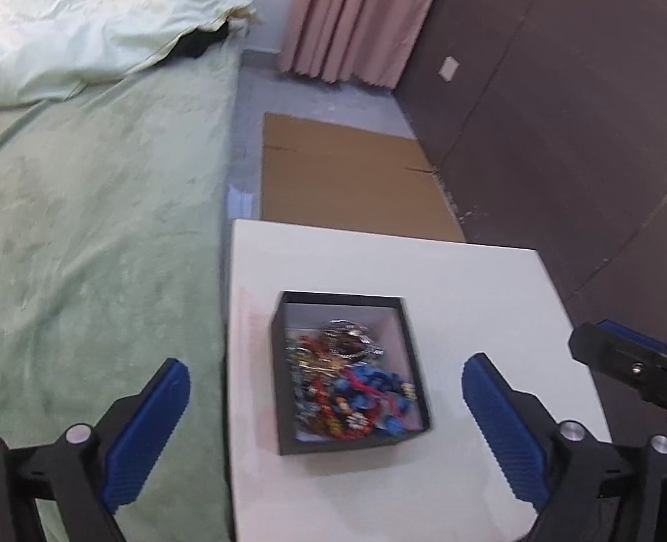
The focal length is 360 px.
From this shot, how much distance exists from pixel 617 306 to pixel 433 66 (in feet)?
4.176

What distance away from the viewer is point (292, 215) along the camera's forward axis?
1050 mm

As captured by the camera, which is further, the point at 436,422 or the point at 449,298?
the point at 449,298

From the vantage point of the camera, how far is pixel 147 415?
8.1cm

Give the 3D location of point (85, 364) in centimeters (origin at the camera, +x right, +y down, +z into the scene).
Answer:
(-20.6, 8.1, 24.3)

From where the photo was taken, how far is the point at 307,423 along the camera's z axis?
0.262 m

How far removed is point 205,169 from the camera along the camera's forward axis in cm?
42.6

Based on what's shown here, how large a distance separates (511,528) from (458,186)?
3.911 ft

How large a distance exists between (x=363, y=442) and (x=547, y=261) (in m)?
0.850

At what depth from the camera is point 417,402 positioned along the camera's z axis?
264 millimetres

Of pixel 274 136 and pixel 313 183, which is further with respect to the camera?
pixel 274 136

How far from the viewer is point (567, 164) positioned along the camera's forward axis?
78.7 centimetres

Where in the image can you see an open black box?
[280,377]

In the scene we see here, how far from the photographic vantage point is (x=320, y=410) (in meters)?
0.262

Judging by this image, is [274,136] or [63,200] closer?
[63,200]

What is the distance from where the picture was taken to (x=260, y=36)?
4.776 ft

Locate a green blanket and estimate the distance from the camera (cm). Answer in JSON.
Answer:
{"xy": [32, 254], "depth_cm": 27.2}

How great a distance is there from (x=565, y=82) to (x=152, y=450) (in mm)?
1122

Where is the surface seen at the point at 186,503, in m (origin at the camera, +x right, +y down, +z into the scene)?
(-0.107, 0.174, 0.212)
